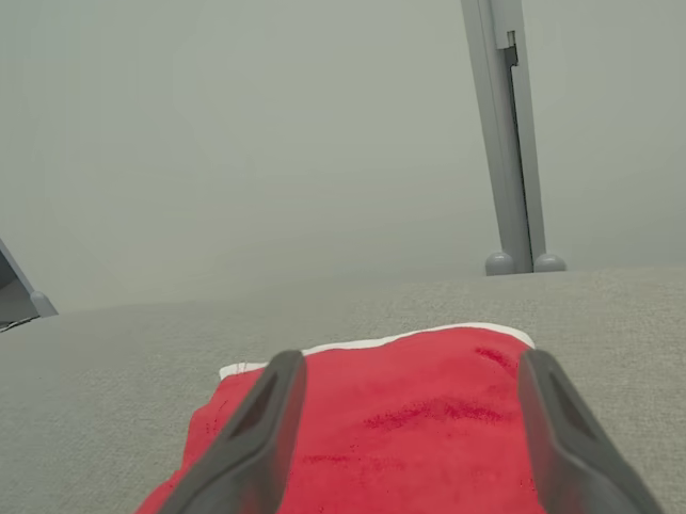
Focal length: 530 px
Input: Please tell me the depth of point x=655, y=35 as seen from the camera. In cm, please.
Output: 50.8 centimetres
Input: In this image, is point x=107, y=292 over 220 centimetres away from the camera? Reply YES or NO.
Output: NO
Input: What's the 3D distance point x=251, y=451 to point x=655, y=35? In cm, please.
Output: 59.1 centimetres
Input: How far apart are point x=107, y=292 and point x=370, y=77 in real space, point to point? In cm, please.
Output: 67.9 centimetres
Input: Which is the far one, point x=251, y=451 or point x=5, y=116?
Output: point x=5, y=116
